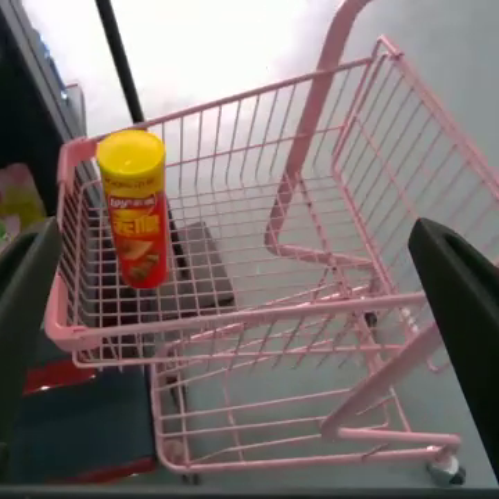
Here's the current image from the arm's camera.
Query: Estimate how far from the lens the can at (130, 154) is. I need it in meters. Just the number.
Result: 0.454
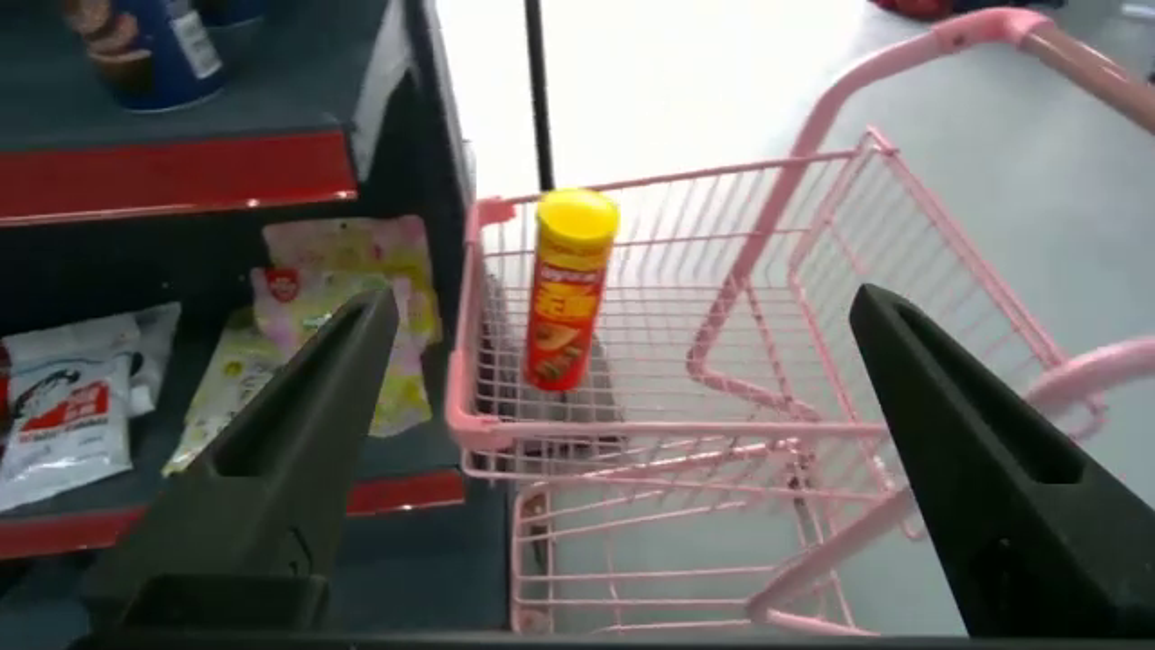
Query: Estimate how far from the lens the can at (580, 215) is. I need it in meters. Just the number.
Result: 0.485
